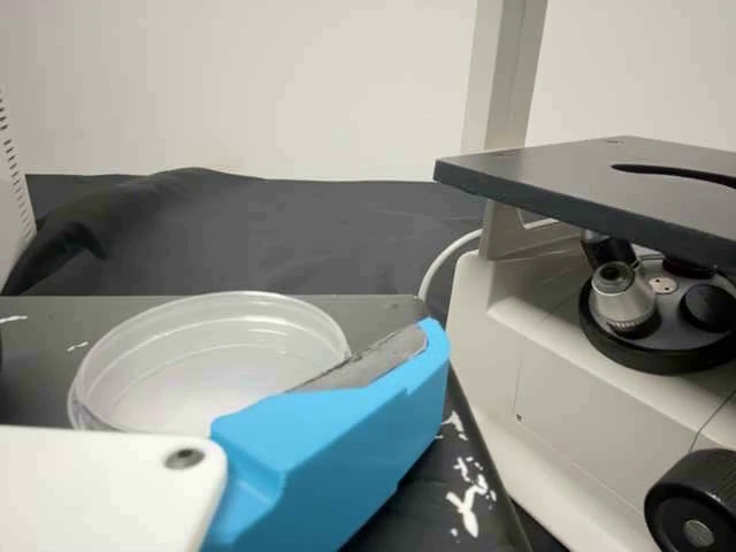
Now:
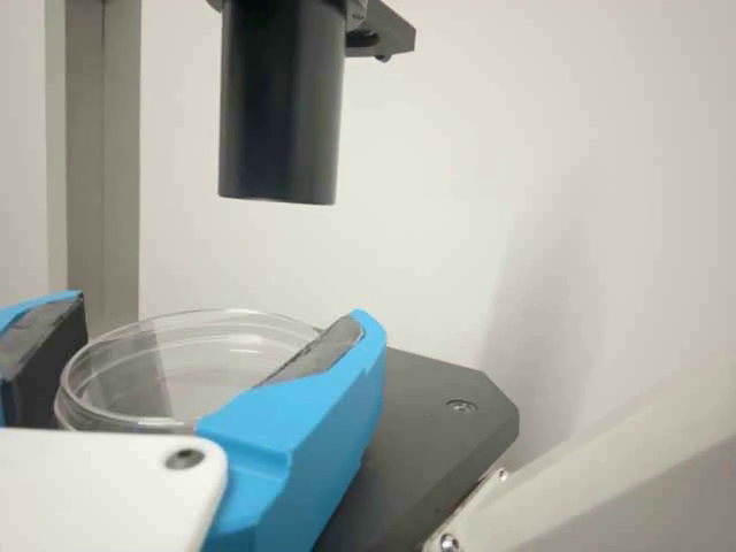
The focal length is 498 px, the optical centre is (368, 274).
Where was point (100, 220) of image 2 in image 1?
[505, 109]
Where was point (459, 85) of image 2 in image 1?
out of view
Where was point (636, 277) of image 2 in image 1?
out of view
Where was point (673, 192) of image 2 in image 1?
out of view
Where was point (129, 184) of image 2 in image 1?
[528, 78]
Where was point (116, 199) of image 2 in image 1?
[518, 91]
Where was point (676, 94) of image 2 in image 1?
out of view
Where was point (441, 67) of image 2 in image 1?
out of view
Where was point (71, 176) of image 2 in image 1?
[495, 70]
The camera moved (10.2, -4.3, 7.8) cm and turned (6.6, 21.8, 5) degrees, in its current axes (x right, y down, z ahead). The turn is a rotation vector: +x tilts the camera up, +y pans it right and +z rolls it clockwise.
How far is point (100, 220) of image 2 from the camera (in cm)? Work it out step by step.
In image 1: (505, 109)
Lens distortion: small
Corrected for the turn = (505, 109) rotated by (-6.6, -21.8, -5) degrees = (299, 172)
Shift in x = 299 - 100 = 199 px
Pixels from centre = 299 - 368 = -69 px
Depth = (focal length * move right - pixels from centre * move ahead) / shift = (498 * 10.2 - (-69) * 7.8) / 199 = (5079.6 - (-538.2)) / 199 = 5617.8 / 199 = 28.2 cm
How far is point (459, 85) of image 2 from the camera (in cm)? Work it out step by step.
In image 1: out of view, so can't triangulate
Estimated depth: about 39.4 cm
